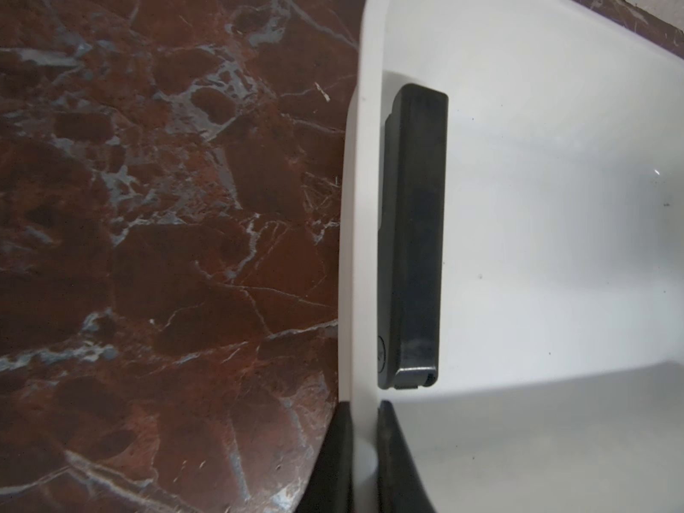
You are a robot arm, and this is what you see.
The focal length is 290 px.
Question: Where along the depth axis is the surface at column 140, row 342, counting from the camera, in cm? Just the number.
Answer: 13.4

Question: What is the distance between the camera and the surface at column 452, row 284, in cm? Just the number.
Answer: 17.3

Question: For this image, determine the depth of the surface at column 599, row 169. Give it in cm. Just the number.
Answer: 21.6

